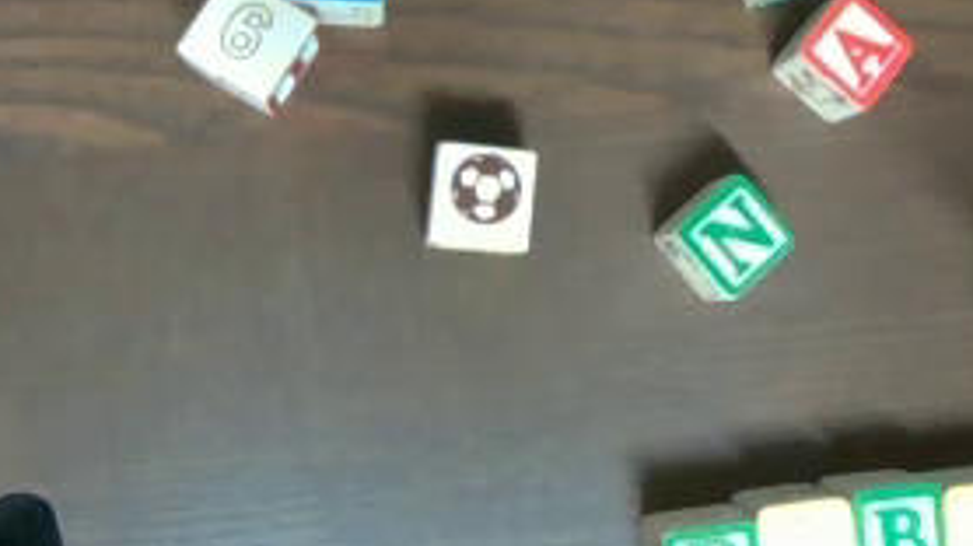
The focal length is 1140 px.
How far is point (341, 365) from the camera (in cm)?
35.6
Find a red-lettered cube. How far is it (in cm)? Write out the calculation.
Pixel: (852, 50)
Edge pixels: (806, 104), (885, 15)
Span in pixels = √((885 − 806)² + (104 − 15)²) = 119 px
True span ≈ 3.9 cm
Distance from the camera = focal length × true span ÷ span in pixels = 1140 × 3.9 ÷ 119 = 37.4 cm
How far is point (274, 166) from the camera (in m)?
0.359
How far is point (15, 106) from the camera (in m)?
0.347
